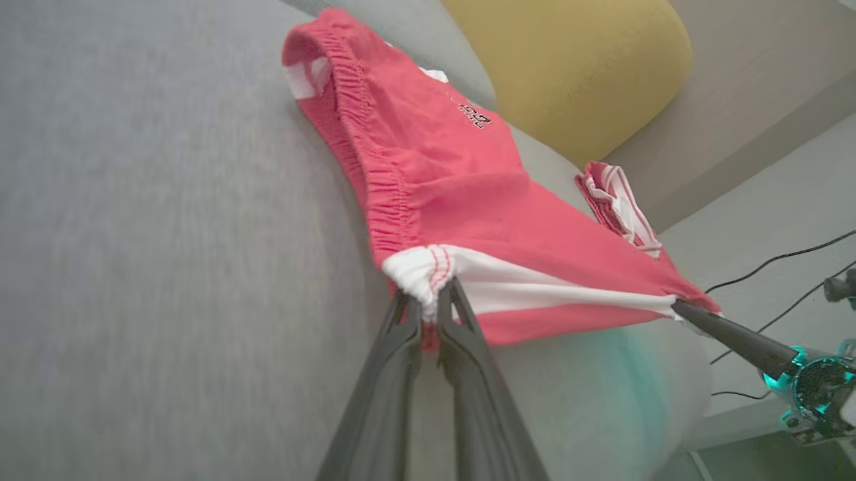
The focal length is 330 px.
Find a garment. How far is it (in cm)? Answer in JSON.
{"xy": [465, 221], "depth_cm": 18.8}
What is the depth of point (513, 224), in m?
0.212
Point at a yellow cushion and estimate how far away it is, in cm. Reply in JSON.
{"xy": [586, 59], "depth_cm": 65.2}
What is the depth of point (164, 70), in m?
0.153
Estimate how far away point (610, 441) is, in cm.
24.0
